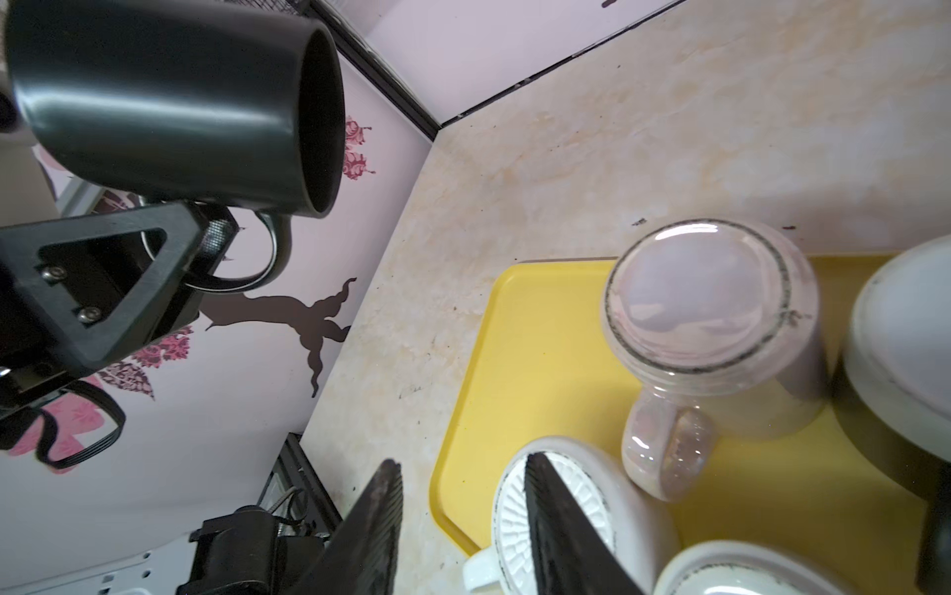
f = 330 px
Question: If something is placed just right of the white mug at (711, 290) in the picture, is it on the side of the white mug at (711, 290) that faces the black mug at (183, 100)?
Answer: no

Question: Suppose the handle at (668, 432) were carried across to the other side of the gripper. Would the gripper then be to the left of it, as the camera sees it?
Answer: no

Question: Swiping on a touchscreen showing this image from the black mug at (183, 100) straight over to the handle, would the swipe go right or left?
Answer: right

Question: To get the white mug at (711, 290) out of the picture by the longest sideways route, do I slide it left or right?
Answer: left

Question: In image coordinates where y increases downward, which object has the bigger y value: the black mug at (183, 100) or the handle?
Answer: the handle

